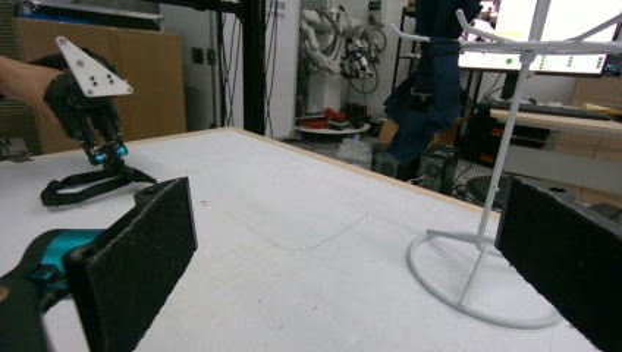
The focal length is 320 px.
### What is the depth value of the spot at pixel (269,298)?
10.3 in

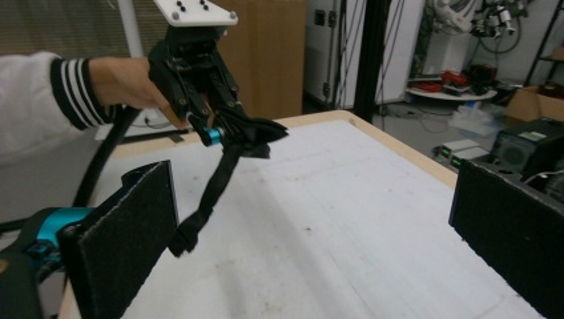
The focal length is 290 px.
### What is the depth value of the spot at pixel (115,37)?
93.0 in

